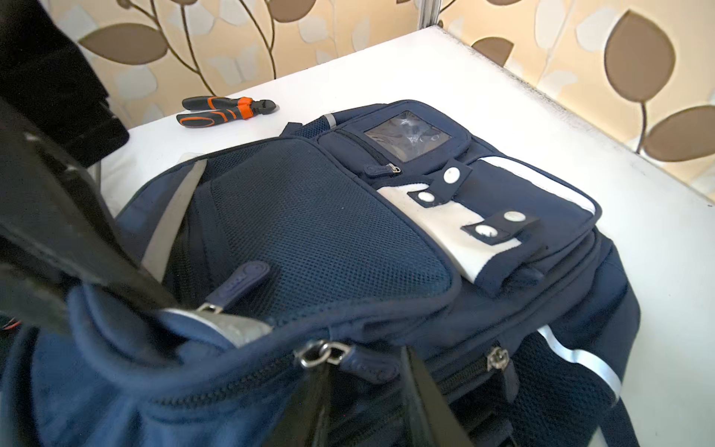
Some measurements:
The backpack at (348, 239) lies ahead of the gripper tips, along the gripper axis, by 7.6 centimeters.
